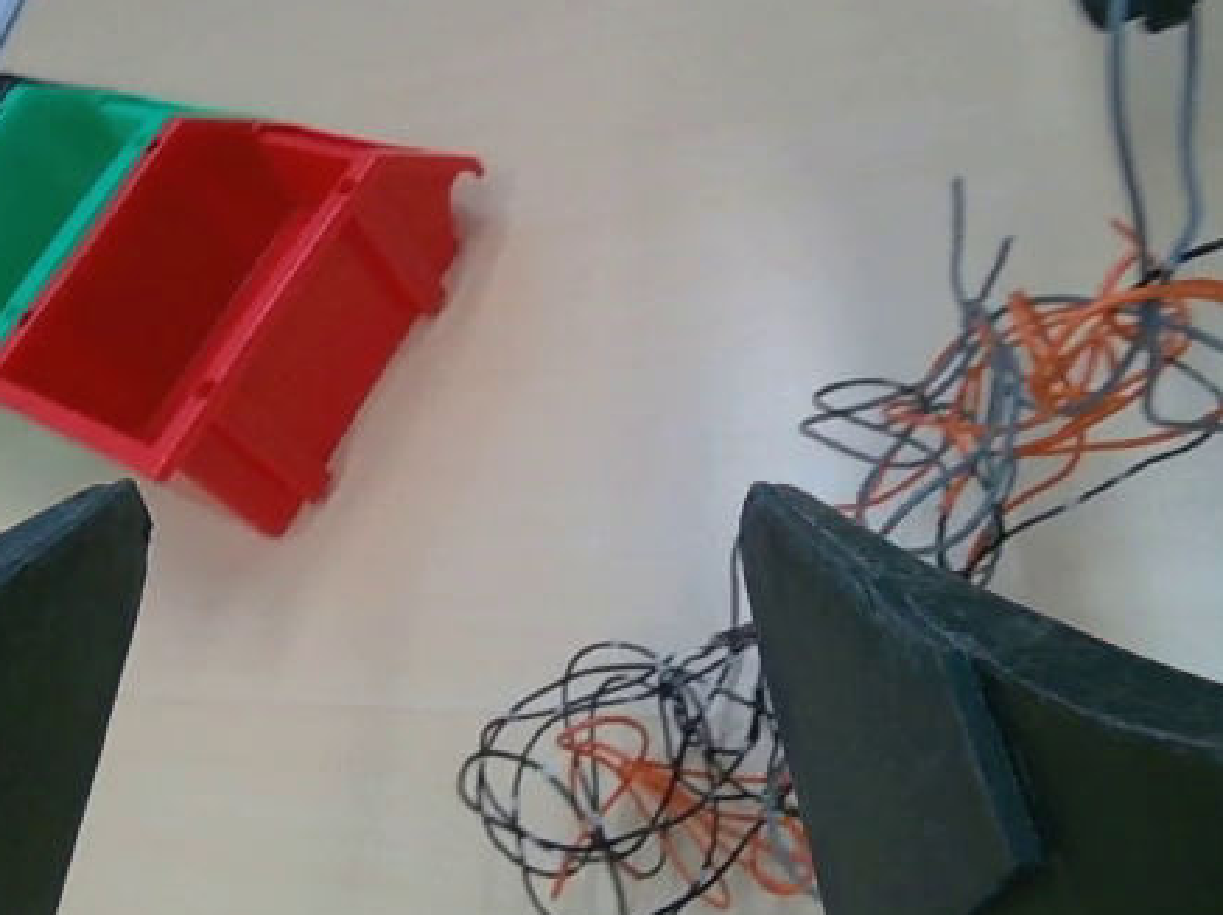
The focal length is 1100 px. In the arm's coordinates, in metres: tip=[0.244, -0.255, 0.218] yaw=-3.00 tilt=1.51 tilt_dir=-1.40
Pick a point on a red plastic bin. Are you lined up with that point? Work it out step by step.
Red plastic bin: at (144, 362)
Spot straight below the gripper: (768, 832)
Offset right in the image: about -0.234 m
Offset up in the image: about 0.210 m
Image right, in the arm's axes = (cos(yaw), sin(yaw)) = (cos(-3.00), sin(-3.00)) = (-0.990, -0.141)
Image up, in the arm's axes = (-sin(yaw), cos(yaw)) = (0.141, -0.990)
Move = offset right * image right + offset up * image up = -0.234 * (-0.990, -0.141) + 0.210 * (0.141, -0.990) = (0.261, -0.175) m
Target = tip + move = (0.244, -0.255) + (0.261, -0.175) = (0.505, -0.430) m
Distance to move = sqrt(0.261^2 + (-0.175)^2) = 0.314 m
Lined up (within 0.02 m)? 0.314 >= 0.02, so no
